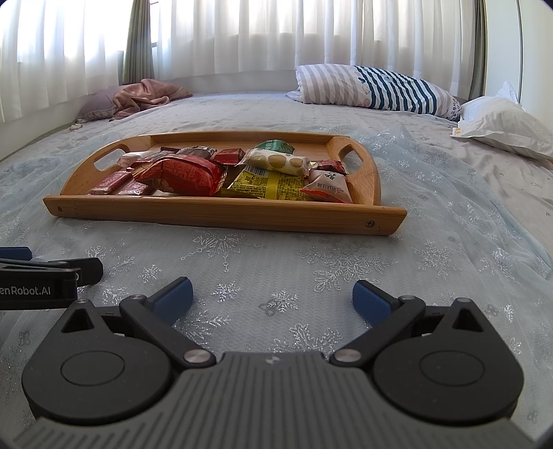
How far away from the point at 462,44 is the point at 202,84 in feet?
6.019

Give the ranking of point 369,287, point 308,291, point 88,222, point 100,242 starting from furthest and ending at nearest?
point 88,222 → point 100,242 → point 308,291 → point 369,287

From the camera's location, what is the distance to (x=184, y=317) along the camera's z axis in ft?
0.437

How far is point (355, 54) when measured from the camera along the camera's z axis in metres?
1.287

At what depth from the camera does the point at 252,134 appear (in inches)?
16.14

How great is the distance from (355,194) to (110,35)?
1715 millimetres

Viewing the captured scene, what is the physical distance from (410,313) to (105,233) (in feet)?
0.773

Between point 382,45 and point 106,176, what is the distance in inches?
66.24

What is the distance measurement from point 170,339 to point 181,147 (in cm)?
38.6

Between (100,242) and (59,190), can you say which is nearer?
(100,242)

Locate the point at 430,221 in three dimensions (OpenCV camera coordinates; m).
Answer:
(0.150, 0.001, 0.217)

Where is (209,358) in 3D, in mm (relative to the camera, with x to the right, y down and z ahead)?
(-16, 34, 56)

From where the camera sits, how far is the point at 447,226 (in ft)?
0.695

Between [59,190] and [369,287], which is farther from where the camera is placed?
[59,190]

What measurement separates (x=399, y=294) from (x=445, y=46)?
1.875m

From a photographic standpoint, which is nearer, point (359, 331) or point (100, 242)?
point (359, 331)

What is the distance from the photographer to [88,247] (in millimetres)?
180

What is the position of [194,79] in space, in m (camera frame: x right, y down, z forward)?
(-0.539, -0.951, 1.496)

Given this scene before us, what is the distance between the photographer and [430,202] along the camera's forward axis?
25.0cm

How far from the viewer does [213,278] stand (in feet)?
0.527

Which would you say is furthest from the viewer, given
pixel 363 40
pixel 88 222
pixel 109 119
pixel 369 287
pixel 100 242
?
pixel 363 40

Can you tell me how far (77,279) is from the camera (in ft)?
0.414

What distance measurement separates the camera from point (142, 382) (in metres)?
0.042
